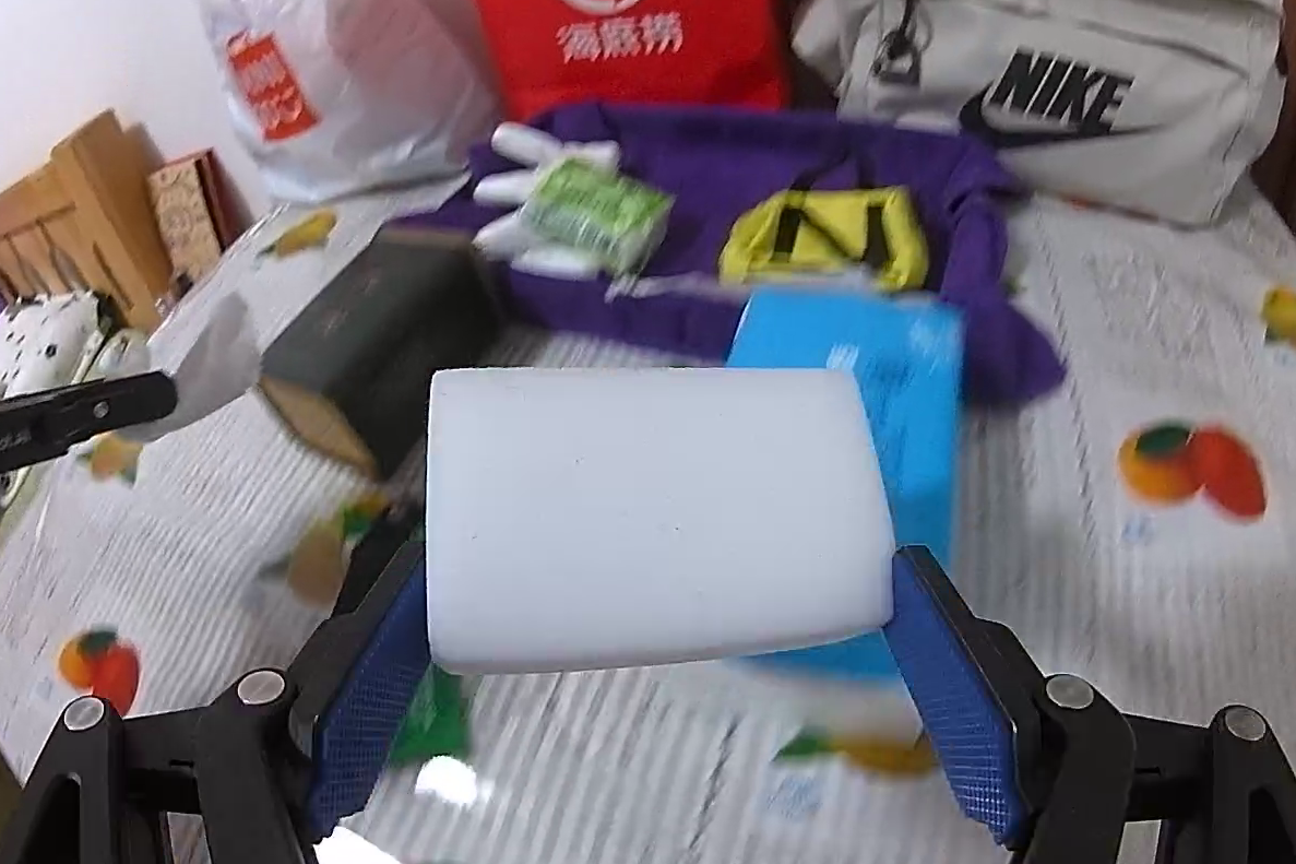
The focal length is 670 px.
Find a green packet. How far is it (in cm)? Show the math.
Pixel: (606, 215)
Edge pixels: (579, 249), (618, 176)
Apparent size = sqrt((618 - 579)**2 + (249 - 176)**2) = 83 px
Actual size ~ 4.8 cm
Distance from the camera = focal length * actual size / apparent size = 670 * 4.8 / 83 = 38.7 cm
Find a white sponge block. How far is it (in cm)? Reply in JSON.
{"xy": [606, 517], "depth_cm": 10.4}
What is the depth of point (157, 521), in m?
0.30
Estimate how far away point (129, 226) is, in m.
0.77
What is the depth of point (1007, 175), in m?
0.36
